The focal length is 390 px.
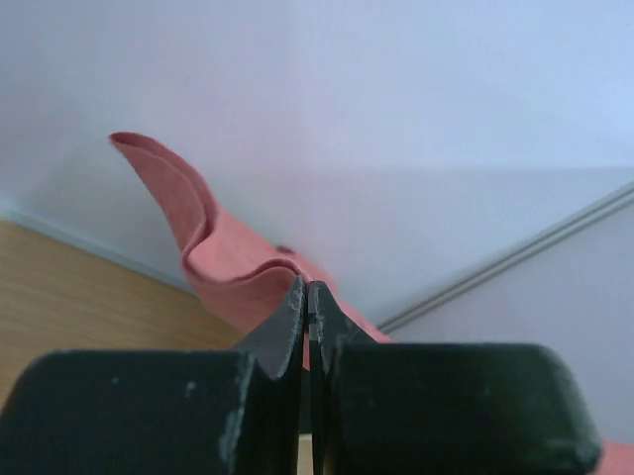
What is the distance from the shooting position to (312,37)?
519mm

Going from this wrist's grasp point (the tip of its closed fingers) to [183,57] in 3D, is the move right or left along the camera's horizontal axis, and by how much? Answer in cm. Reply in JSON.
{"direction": "left", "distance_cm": 17.6}

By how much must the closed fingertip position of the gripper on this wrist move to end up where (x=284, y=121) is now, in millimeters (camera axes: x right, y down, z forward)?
(-48, -203, 456)

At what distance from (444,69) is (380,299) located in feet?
1.992

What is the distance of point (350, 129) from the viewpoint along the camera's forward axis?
2.072 ft

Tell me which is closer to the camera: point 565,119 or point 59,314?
point 59,314

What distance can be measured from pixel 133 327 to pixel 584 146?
35.54 inches

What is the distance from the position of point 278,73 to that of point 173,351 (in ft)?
1.877

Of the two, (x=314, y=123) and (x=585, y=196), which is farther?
(x=585, y=196)

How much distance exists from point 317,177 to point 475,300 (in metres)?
0.558

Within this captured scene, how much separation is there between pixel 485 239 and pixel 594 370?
330mm

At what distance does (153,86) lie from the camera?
1.768 feet

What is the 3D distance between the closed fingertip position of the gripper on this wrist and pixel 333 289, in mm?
789

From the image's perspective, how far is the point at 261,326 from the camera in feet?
0.320

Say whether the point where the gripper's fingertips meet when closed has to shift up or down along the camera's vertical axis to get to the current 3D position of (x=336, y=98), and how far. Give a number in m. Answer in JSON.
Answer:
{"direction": "up", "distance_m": 0.232}

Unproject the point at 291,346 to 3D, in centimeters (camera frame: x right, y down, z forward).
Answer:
(-0.6, 2.3, 8.3)

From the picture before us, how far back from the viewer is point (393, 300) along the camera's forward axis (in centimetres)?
103.1

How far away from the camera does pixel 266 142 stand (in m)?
0.630

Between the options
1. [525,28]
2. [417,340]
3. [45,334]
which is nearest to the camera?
[525,28]

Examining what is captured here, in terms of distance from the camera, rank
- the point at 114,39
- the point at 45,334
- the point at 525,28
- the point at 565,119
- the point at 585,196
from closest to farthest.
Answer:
the point at 114,39, the point at 525,28, the point at 45,334, the point at 565,119, the point at 585,196

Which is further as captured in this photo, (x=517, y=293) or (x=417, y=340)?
(x=417, y=340)

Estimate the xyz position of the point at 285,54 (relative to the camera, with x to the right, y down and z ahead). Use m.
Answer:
(-0.044, -0.254, 0.532)

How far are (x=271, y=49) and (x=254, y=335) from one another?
0.518 meters

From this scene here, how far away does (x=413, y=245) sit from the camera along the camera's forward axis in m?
0.875

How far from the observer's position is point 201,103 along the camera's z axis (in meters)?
0.566

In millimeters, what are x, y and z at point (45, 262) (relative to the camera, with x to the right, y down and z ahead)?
(-456, 39, 644)

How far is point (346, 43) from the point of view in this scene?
530 mm
